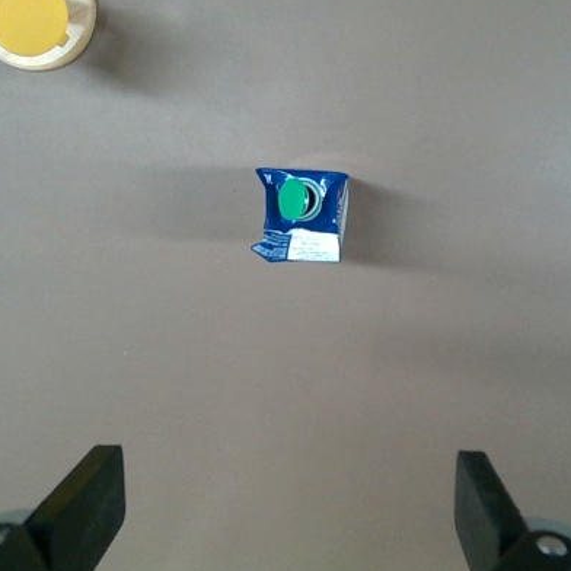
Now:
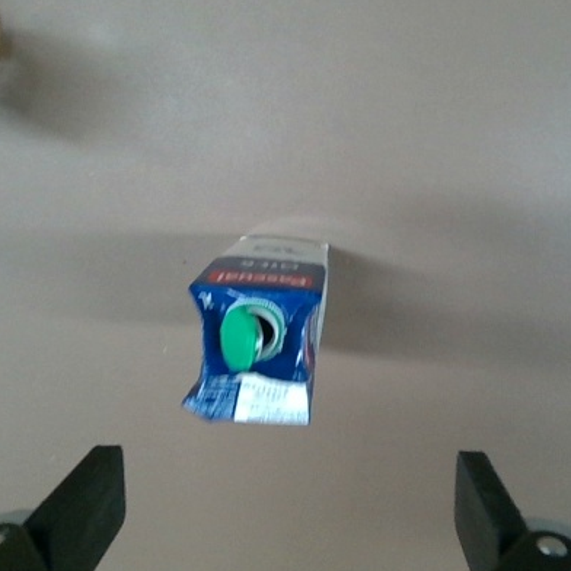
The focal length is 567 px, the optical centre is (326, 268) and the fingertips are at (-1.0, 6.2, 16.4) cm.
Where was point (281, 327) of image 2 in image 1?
[320, 197]
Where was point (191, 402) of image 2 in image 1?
[257, 247]
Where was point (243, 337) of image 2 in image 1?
[296, 194]
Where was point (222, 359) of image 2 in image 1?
[279, 215]
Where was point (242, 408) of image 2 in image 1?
[293, 252]
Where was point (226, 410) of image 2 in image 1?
[281, 253]
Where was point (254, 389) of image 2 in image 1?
[301, 239]
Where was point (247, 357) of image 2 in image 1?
[298, 209]
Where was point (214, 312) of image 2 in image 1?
[273, 187]
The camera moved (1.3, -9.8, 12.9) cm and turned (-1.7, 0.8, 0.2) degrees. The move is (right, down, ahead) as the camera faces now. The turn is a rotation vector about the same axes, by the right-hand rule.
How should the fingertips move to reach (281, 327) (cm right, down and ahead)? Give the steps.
Match in image 1: (320, 197)
Lens distortion: small
Without the rotation = (320, 197) rotated by (1.7, -0.8, -0.2) degrees = (312, 180)
Disparity in y = 180 - 327 = -147 px
Pixels from centre = 180 - 268 = -88 px
Depth = (focal length * move down - pixels from centre * move ahead) / disparity = (567 * (-9.8) - (-88) * 12.9) / (-147) = (-5556.6 - (-1135.2)) / (-147) = -4421.4 / (-147) = 30.1 cm
Right of the camera = (x - centre x) * depth / focal length = (281 - 326) * 30.1 / 567 = -2.4 cm
Down from the camera = (y - centre y) * depth / focal length = (327 - 268) * 30.1 / 567 = 3.1 cm
From the fingertips = (right, down, depth) - fingertips = (-2.4, 3.1, 30.1) - (-1.0, 6.2, 16.4) = (-1.4, -3.1, 13.7) cm
Would the fingertips close on that exact spot? no
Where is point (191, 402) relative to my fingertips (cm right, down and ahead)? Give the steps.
Match in image 1: (257, 247)
Lens distortion: small
Without the rotation = (257, 247) rotated by (1.7, -0.8, -0.2) degrees = (249, 230)
Disparity in y = 230 - 402 = -172 px
Pixels from centre = 230 - 268 = -38 px
Depth = (focal length * move down - pixels from centre * move ahead) / disparity = (567 * (-9.8) - (-38) * 12.9) / (-172) = (-5556.6 - (-490.2)) / (-172) = -5066.4 / (-172) = 29.5 cm
Right of the camera = (x - centre x) * depth / focal length = (191 - 326) * 29.5 / 567 = -7.0 cm
Down from the camera = (y - centre y) * depth / focal length = (402 - 268) * 29.5 / 567 = 7.0 cm
From the fingertips = (right, down, depth) - fingertips = (-7.0, 7.0, 29.5) - (-1.0, 6.2, 16.4) = (-6.0, 0.8, 13.1) cm
Would the fingertips close on that exact spot? no
